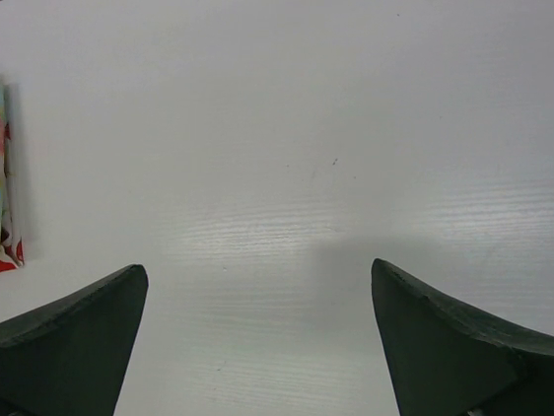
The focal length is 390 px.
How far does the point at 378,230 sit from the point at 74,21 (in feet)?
1.18

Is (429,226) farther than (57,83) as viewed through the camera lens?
No

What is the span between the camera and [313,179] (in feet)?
1.00

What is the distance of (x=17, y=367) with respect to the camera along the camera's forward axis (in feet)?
0.24

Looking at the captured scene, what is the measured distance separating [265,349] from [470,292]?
0.518 feet

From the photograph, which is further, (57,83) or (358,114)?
(57,83)

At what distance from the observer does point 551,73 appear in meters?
0.27

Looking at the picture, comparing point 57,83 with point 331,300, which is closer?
point 331,300

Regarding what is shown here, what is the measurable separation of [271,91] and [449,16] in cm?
14.1

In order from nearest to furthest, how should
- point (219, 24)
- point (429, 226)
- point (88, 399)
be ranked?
point (88, 399) → point (429, 226) → point (219, 24)

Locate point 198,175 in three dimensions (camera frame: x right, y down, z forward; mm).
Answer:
(-67, -27, 336)

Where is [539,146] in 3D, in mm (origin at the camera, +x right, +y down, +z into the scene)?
(177, -41, 263)

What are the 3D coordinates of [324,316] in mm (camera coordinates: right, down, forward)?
(36, 83, 295)

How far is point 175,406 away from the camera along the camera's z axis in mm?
325

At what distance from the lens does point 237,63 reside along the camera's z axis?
0.33 meters

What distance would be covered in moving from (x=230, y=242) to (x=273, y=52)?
0.16 meters

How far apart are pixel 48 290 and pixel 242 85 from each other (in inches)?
10.66

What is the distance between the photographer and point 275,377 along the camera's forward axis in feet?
0.99

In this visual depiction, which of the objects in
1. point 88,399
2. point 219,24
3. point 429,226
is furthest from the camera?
point 219,24

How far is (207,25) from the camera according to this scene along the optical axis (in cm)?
34.5

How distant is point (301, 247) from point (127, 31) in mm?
264

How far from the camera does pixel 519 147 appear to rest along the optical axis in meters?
0.27

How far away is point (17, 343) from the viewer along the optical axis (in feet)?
0.24
